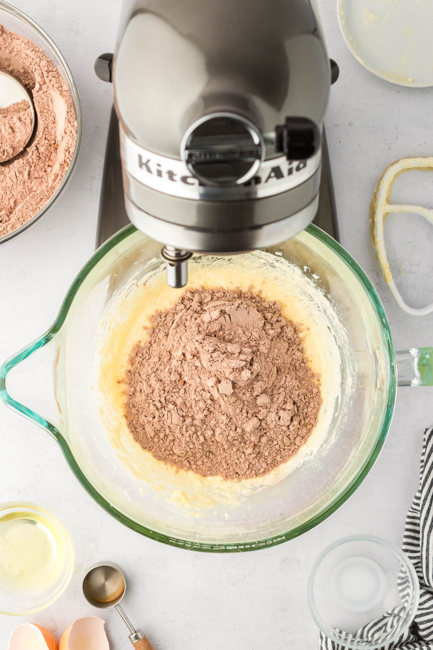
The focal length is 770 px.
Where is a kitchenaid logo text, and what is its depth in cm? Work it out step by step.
Location: (194, 190)
Edge pixels: (124, 169), (305, 181)
Apparent size = √((305 − 124)² + (181 − 169)²) = 181 px
True size ≈ 9.8 cm
Depth = focal length × true size ÷ apparent size = 770 × 9.8 ÷ 181 = 41.7 cm
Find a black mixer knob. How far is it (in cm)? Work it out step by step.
Location: (297, 138)
Edge pixels: (275, 135), (320, 142)
Apparent size = √((320 − 275)² + (142 − 135)²) = 46 px
True size ≈ 2.3 cm
Depth = focal length × true size ÷ apparent size = 770 × 2.3 ÷ 46 = 38.5 cm
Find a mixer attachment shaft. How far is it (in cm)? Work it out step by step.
Location: (176, 266)
Edge pixels: (173, 246), (179, 288)
Apparent size = √((179 − 173)² + (288 − 246)²) = 42 px
True size ≈ 2.6 cm
Depth = focal length × true size ÷ apparent size = 770 × 2.6 ÷ 42 = 47.7 cm
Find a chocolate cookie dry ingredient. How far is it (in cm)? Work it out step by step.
Location: (221, 386)
Edge pixels: (135, 347), (313, 427)
Apparent size = √((313 − 135)² + (427 − 347)²) = 195 px
True size ≈ 16.7 cm
Depth = focal length × true size ÷ apparent size = 770 × 16.7 ÷ 195 = 65.9 cm
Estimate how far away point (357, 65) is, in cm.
74.8
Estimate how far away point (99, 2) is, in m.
0.739
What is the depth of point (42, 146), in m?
0.717
